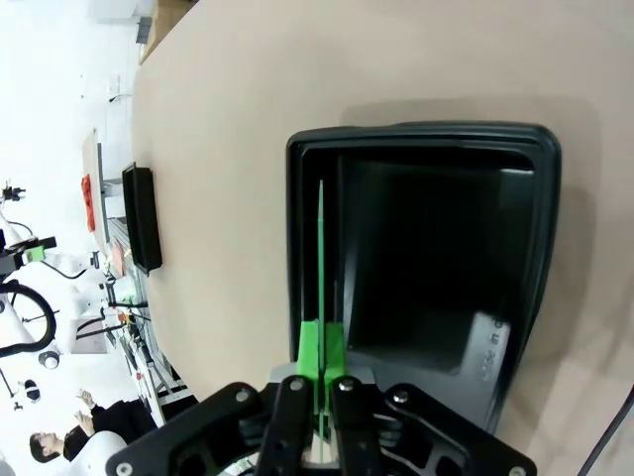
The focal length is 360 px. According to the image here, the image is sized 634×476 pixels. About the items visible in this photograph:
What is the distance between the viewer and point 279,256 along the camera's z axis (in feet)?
0.90

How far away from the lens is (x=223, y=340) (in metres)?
0.40

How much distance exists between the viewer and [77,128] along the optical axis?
8.051ft

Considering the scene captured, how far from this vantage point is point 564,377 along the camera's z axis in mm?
120

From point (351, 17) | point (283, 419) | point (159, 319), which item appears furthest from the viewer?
point (159, 319)

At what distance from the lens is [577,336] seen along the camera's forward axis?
4.52 inches

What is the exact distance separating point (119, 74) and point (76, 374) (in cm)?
265.7

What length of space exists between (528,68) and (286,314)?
236mm

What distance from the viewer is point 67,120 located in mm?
2373

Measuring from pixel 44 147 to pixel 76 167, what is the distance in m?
0.37

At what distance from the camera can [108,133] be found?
2648 millimetres

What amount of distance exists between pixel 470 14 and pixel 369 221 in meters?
0.12

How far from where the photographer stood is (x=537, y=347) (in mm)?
130

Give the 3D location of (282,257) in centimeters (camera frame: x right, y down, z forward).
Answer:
(-2.6, 0.7, 27.2)

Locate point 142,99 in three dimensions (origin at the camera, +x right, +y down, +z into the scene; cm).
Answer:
(-31.6, -27.0, 55.3)

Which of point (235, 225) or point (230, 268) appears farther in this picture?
point (230, 268)

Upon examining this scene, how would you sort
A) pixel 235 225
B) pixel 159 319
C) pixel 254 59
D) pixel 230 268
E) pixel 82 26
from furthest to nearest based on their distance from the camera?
pixel 82 26
pixel 159 319
pixel 230 268
pixel 235 225
pixel 254 59

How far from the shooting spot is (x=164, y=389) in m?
1.89

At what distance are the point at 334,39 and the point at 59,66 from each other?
3.31 meters

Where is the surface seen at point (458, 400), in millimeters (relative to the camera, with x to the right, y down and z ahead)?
(74, 79, 164)

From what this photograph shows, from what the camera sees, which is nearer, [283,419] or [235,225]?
[283,419]

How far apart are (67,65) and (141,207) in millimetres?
2951

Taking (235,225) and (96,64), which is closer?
(235,225)
